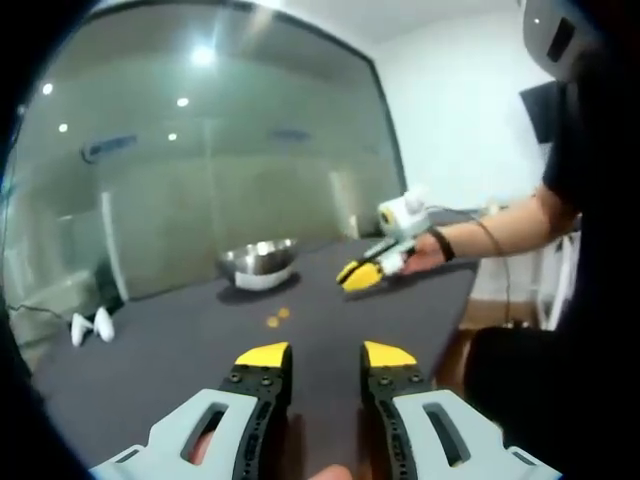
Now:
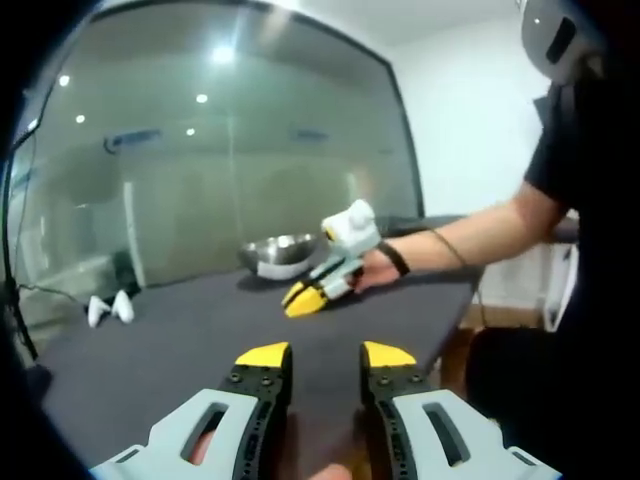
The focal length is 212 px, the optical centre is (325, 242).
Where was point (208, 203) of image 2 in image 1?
[189, 210]
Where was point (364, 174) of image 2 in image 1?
[348, 173]
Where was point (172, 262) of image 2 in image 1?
[155, 272]
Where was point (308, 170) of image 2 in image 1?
[291, 171]
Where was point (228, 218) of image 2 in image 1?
[210, 224]
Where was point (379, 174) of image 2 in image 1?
[364, 173]
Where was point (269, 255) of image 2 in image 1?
[247, 264]
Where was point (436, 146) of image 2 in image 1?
[422, 143]
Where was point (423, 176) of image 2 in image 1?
[409, 173]
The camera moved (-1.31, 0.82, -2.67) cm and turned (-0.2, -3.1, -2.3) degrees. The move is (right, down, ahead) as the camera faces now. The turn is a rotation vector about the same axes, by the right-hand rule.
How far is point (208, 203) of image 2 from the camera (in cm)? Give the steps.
Same point in image 1: (189, 210)
Lens distortion: too large to triangulate
Depth by eye: about 68.1 cm
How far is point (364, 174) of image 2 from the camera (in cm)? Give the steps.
Same point in image 1: (348, 173)
Lens distortion: small
With the camera's turn undone = (348, 173) rotated by (0.2, 3.1, 2.3) degrees = (363, 173)
Parallax in x = 363 - 364 = -1 px, too small to triangulate
Depth by eye: about 117.7 cm
